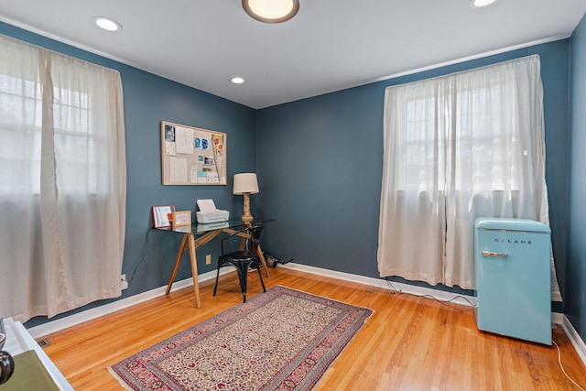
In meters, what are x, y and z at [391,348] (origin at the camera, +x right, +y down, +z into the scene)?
(0.73, 1.14, 2.02)

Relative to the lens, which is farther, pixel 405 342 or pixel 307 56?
pixel 307 56

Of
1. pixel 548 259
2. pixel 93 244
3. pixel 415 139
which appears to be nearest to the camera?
pixel 548 259

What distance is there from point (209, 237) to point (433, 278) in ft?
7.98

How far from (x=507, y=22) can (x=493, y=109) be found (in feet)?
2.35

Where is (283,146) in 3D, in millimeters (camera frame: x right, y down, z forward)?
(-143, -735, 4031)

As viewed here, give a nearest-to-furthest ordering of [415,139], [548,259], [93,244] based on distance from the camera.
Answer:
1. [548,259]
2. [93,244]
3. [415,139]

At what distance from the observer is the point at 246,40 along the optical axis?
2.28m

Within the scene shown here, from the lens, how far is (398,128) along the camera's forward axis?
299 cm

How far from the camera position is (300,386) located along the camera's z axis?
162cm

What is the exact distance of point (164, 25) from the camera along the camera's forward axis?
206 centimetres

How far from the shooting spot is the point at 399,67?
282 cm

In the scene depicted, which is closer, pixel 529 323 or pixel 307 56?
pixel 529 323

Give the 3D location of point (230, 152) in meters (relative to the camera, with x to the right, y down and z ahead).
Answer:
(-0.89, -0.61, 3.84)

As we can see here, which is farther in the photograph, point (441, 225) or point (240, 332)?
point (441, 225)

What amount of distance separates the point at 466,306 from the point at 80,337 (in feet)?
11.3

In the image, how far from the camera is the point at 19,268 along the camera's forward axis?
80.0 inches

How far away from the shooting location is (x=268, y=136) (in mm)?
4188

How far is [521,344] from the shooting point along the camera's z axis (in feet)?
6.75

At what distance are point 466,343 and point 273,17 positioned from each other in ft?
9.21

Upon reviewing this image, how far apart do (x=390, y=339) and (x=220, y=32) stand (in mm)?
2782

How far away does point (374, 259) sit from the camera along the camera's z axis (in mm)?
3260

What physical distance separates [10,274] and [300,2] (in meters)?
2.84
